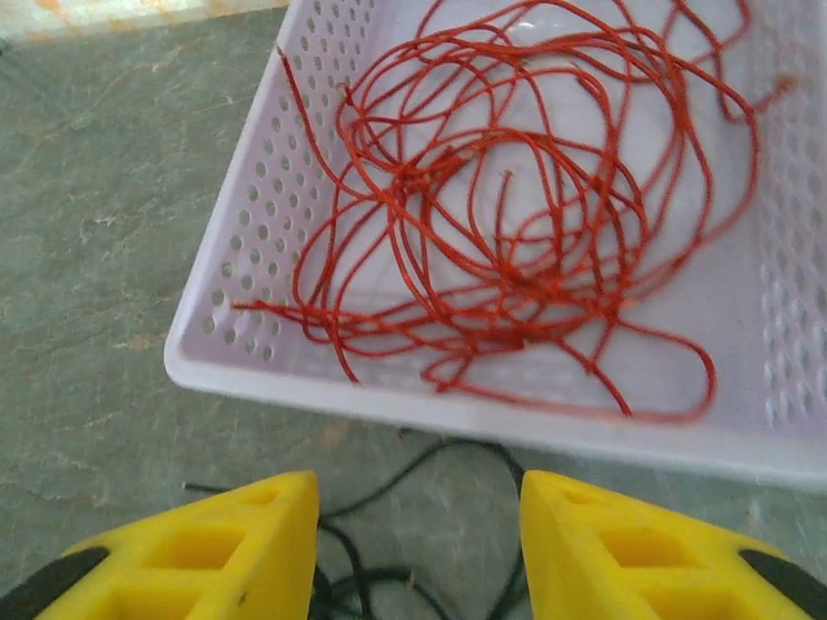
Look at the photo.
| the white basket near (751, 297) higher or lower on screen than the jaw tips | higher |
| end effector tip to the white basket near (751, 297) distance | 197 millimeters |
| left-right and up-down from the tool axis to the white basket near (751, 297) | right by 146 millimeters, down by 21 millimeters |
